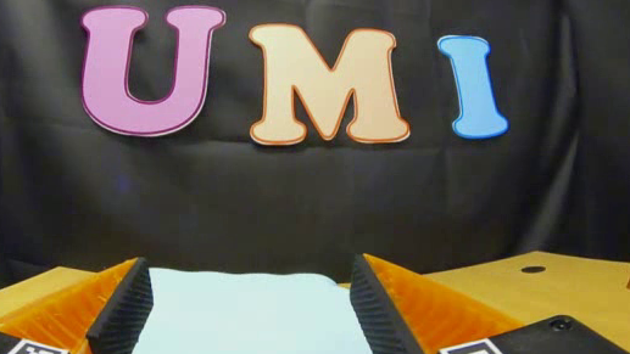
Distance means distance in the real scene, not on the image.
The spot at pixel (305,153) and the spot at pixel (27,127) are 21.6 in apart.
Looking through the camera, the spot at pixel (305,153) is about 27.9 in away.
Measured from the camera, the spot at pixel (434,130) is 29.9 in away.
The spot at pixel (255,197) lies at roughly 27.5 in from the camera.
